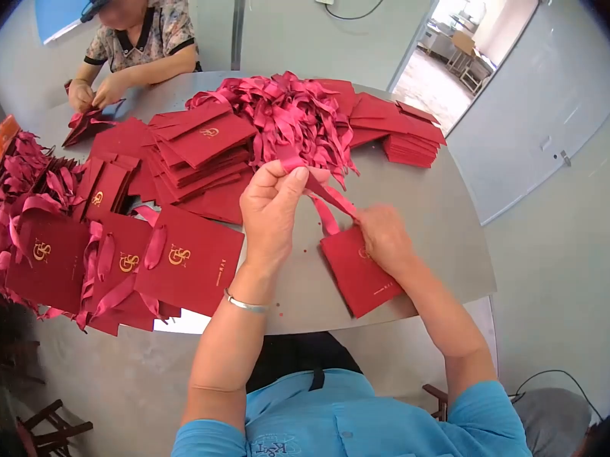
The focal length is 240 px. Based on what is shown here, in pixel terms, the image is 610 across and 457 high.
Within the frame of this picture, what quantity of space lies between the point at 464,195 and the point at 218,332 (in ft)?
2.196

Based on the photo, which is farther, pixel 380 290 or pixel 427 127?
pixel 427 127

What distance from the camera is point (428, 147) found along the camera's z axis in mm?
531

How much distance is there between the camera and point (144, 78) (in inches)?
18.85

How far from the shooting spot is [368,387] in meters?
0.442

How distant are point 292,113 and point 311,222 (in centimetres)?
21.1

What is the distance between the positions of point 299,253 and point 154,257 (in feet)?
0.744

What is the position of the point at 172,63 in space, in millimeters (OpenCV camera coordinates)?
(-414, -524, 516)

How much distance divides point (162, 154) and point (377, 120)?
0.465m

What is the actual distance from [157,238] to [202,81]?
643mm

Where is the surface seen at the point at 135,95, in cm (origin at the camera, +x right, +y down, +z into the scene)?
(-51.9, -41.5, 49.3)

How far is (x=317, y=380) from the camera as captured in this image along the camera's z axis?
0.387 metres

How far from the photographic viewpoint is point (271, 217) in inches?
9.03

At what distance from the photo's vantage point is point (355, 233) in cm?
39.8

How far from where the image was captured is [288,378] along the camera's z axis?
0.422m

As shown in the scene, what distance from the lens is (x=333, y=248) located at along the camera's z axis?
0.385m

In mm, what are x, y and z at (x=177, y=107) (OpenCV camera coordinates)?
(-416, -400, 612)

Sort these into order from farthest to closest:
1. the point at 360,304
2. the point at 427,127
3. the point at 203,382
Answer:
the point at 427,127 → the point at 360,304 → the point at 203,382

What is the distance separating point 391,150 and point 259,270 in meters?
0.438

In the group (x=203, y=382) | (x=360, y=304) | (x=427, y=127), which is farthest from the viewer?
(x=427, y=127)

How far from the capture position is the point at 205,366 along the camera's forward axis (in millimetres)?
240
